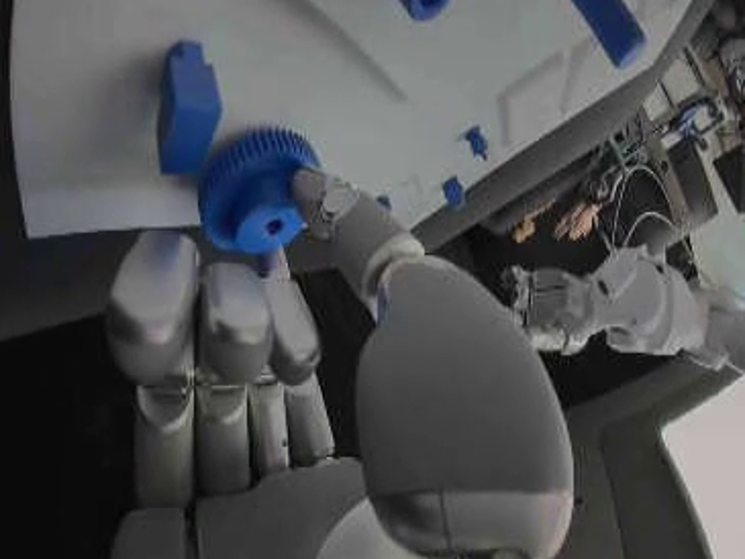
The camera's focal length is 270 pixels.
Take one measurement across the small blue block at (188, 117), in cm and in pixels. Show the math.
Physical size ≈ 3.2 cm
Edge pixels: (185, 177), (194, 43)
Size in the image = sqrt((194 - 185)^2 + (177 - 43)^2) = 134 px
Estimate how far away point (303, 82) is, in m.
0.092
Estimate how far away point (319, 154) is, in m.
0.137
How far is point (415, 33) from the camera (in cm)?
8.3
